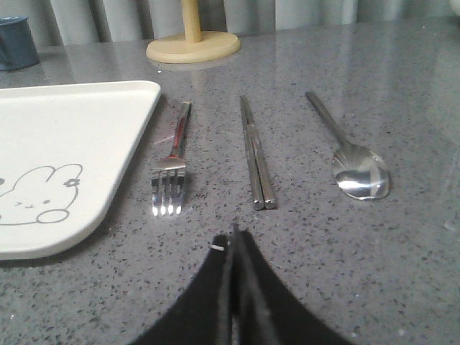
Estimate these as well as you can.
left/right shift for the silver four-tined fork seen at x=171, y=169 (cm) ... 4.4 to the left
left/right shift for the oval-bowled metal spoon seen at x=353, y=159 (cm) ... 8.7 to the right
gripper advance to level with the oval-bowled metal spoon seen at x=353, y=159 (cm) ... 14.5
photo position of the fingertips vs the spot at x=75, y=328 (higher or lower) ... higher
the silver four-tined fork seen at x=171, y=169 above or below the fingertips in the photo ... above
